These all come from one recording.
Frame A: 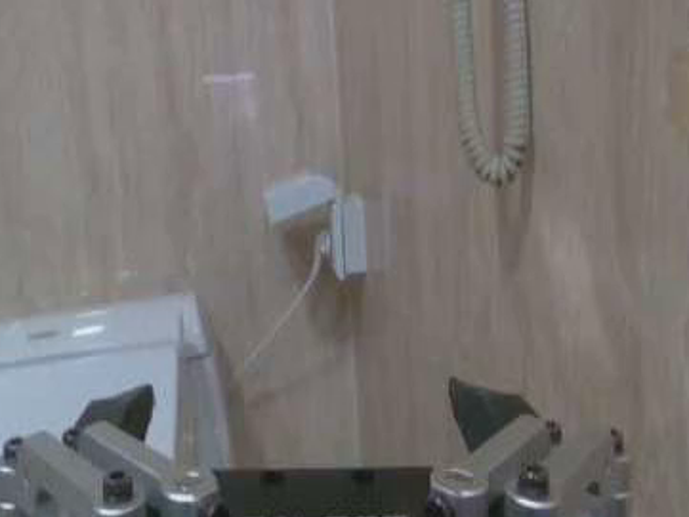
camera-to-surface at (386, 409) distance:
97.1 centimetres
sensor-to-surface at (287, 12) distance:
107.4 centimetres
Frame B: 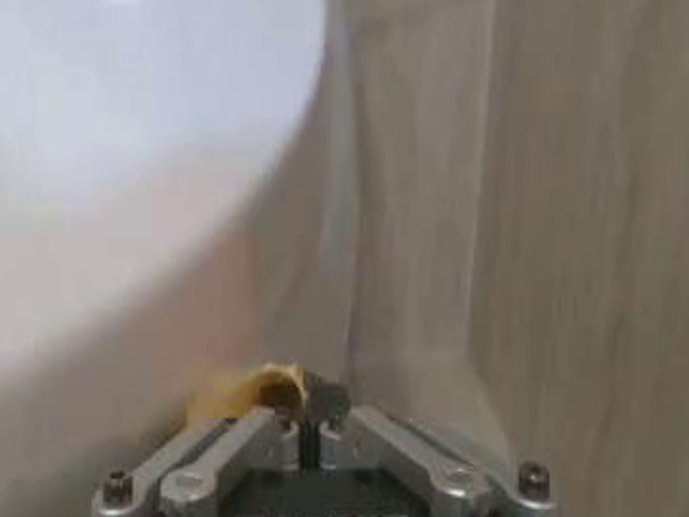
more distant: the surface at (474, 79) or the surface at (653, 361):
The surface at (474, 79)
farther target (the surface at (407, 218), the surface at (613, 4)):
The surface at (407, 218)
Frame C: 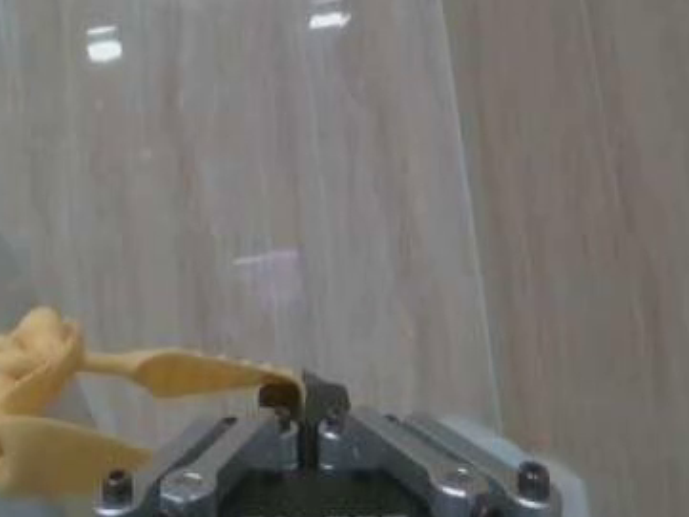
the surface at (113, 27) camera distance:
64.6 centimetres
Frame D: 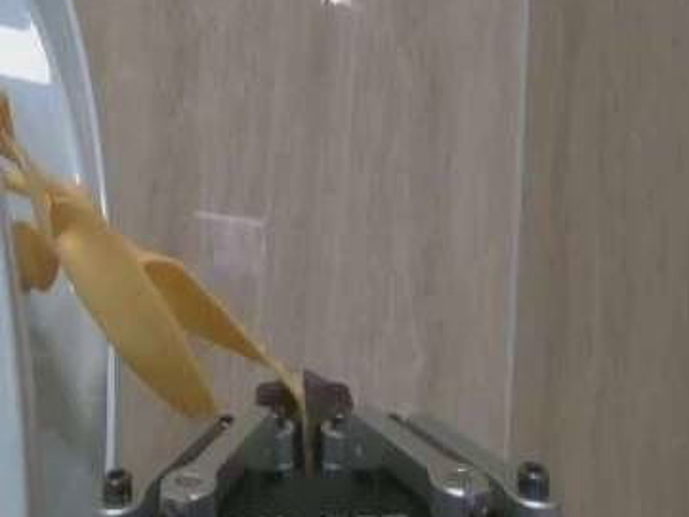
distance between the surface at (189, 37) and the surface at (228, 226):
12.0 centimetres
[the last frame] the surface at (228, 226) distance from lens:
48.5 centimetres
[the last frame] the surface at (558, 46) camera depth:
55.6 centimetres
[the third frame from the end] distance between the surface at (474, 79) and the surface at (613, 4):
23.7 centimetres
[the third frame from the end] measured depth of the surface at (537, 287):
80.4 centimetres
